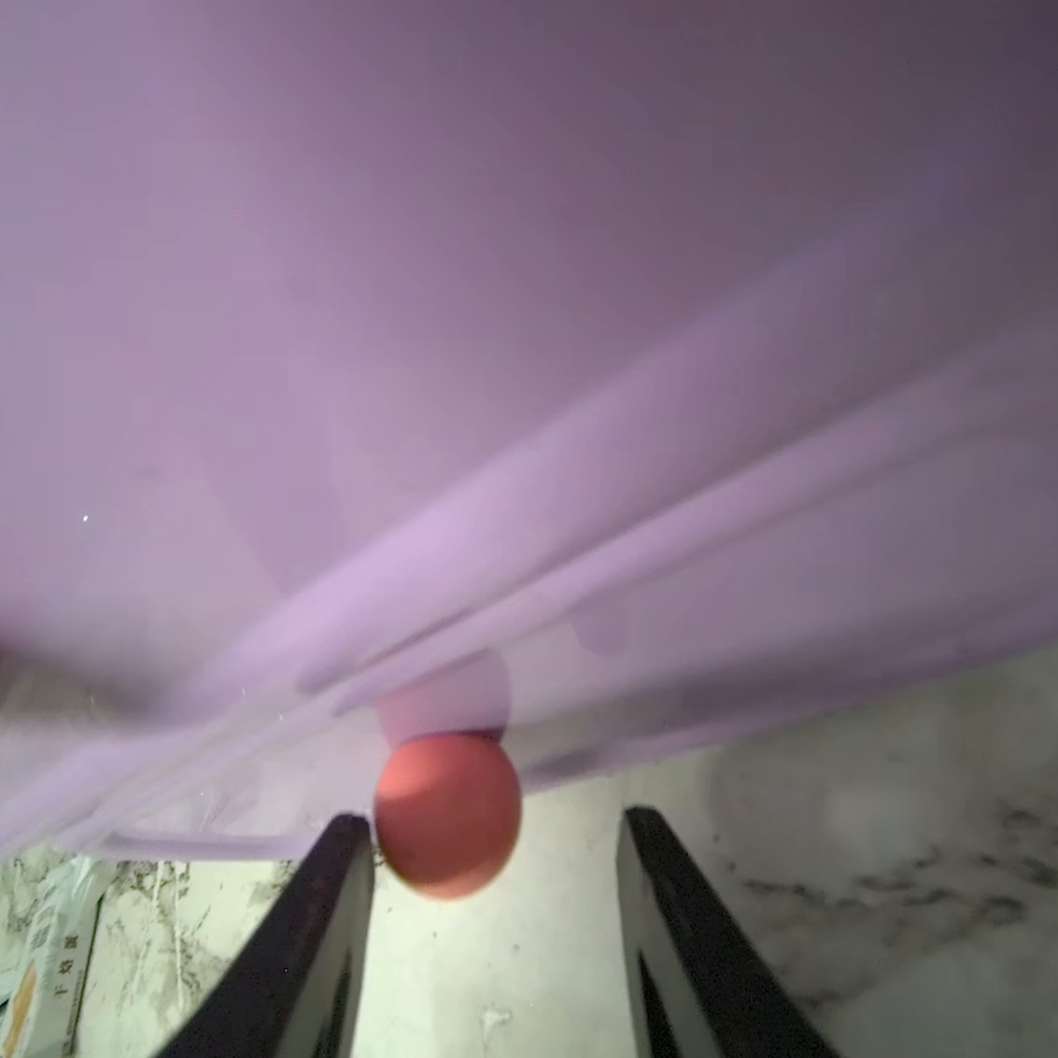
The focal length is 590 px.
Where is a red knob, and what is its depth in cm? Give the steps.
Pixel: (445, 809)
Edge pixels: (377, 832), (521, 801)
Span in pixels = √((521 - 377)² + (832 - 801)²) = 147 px
Physical span ≈ 2.2 cm
Distance = focal length × physical span / span in pixels = 590 × 2.2 / 147 = 8.8 cm
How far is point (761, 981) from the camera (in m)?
0.063
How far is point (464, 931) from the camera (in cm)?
13.4
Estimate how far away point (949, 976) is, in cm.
8.1
